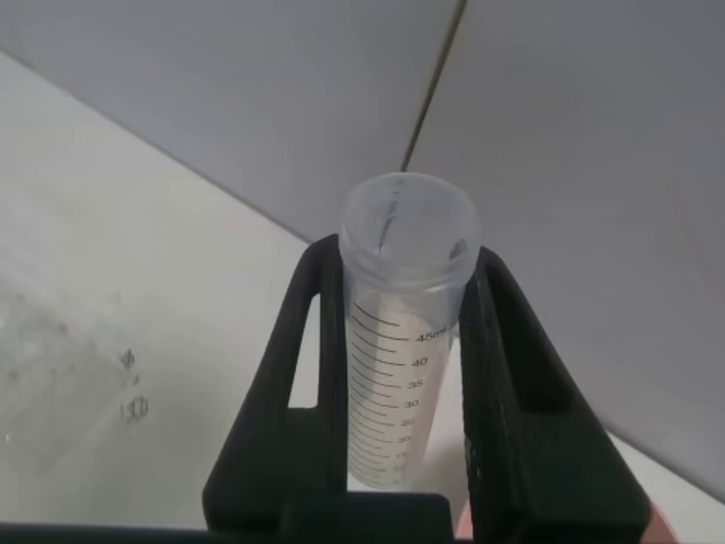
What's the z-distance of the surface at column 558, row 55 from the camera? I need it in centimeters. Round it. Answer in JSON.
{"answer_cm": 21}
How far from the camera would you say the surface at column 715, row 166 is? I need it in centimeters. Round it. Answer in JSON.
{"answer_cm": 21}
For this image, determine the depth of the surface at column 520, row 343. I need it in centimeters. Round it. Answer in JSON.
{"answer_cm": 9}
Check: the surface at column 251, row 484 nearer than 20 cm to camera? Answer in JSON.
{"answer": true}
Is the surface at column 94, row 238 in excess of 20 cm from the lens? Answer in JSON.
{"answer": true}
